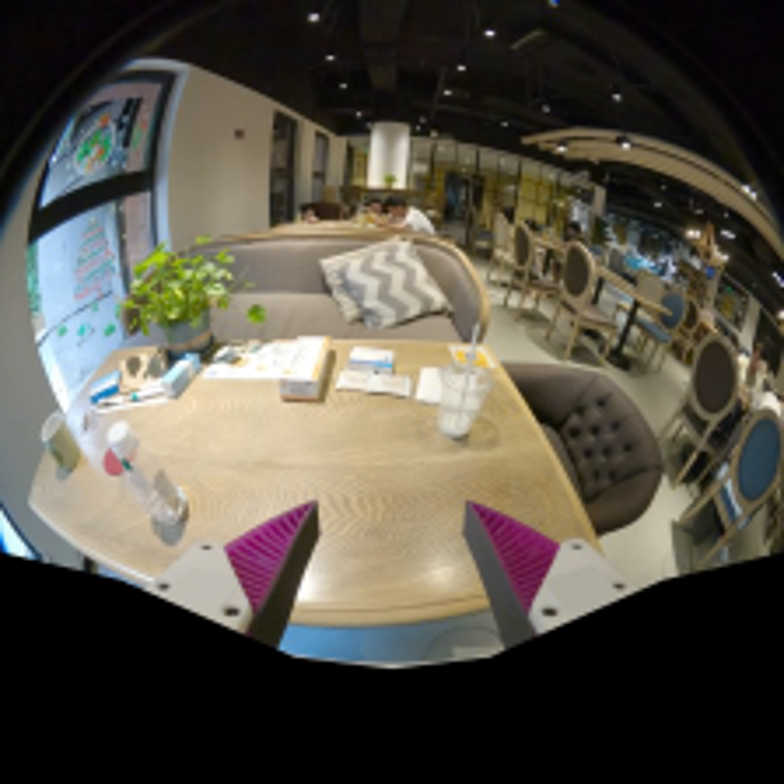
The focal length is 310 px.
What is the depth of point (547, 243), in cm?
301.3
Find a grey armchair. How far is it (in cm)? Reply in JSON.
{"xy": [596, 435], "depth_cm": 77.5}
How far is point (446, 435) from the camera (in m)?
0.520
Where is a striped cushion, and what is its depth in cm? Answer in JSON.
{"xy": [393, 281], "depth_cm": 129.8}
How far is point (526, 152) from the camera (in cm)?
402.6
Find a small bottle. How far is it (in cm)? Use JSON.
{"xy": [166, 509], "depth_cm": 30.1}
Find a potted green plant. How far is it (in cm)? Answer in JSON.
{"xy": [176, 288], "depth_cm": 49.8}
